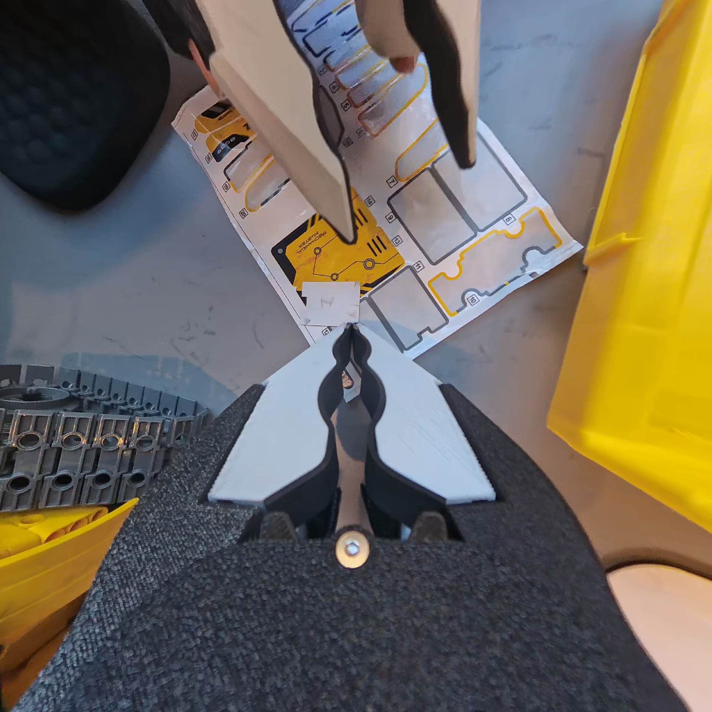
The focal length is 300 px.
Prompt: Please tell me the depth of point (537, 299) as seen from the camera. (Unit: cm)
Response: ~13.6 cm

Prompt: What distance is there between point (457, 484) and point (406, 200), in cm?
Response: ~13.4 cm

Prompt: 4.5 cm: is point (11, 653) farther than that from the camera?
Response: yes

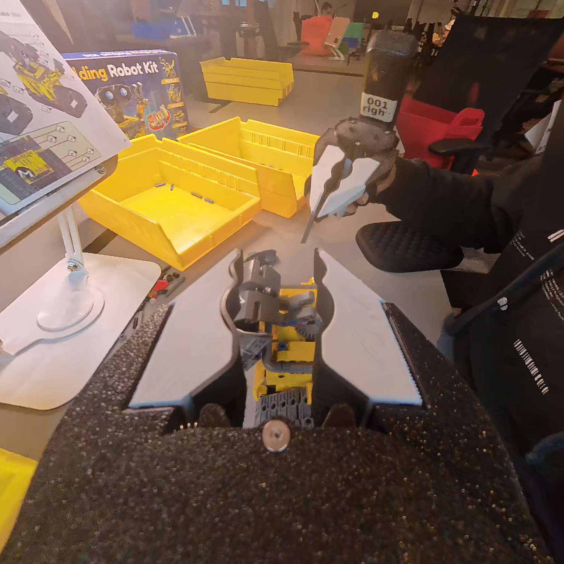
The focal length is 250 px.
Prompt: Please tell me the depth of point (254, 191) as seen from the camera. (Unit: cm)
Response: ~46.8 cm

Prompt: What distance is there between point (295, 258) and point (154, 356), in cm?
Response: ~37.3 cm

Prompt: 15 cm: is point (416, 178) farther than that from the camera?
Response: yes

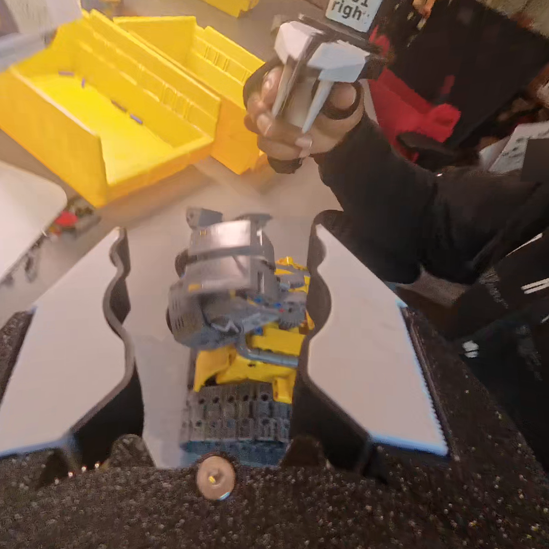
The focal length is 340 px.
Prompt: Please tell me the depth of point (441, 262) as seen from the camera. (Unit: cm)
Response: ~51.0 cm

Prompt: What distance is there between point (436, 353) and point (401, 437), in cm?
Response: ~2.6 cm

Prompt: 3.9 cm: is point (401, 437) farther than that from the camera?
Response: yes

